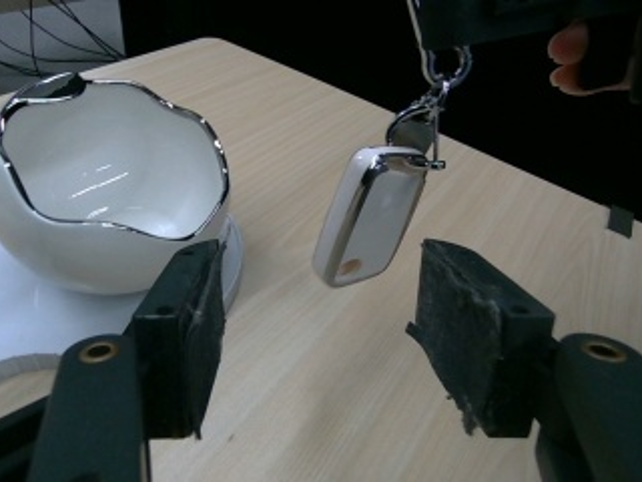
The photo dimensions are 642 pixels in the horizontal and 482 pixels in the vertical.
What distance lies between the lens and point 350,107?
1.757 feet

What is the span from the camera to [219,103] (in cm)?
48.8

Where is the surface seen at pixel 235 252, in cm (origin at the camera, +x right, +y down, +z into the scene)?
(-6.0, 0.8, 30.1)

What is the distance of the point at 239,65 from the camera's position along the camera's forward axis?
1.891ft

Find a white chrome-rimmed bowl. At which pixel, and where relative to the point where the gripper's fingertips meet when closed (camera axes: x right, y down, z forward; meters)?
(103, 181), offset (-0.145, -0.047, 0.164)

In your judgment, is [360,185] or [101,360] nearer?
[101,360]

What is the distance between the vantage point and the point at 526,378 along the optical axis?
76 mm

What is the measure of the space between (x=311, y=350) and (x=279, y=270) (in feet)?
0.228

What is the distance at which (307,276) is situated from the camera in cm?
31.7

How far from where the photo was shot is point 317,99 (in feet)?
1.761

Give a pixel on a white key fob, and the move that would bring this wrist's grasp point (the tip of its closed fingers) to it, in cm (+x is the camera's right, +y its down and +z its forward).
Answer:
(370,215), offset (1.8, -1.7, 5.6)

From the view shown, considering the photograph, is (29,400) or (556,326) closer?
(29,400)

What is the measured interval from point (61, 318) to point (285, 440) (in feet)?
0.471

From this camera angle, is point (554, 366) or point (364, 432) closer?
point (554, 366)

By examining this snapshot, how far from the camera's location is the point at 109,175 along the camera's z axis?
0.921 feet

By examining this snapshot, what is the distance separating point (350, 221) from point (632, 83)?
0.104m

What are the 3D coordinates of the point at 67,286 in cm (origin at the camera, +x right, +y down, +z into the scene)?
(-13.6, 2.4, 22.2)

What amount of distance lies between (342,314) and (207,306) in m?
0.221

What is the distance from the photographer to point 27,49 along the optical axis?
1652 mm
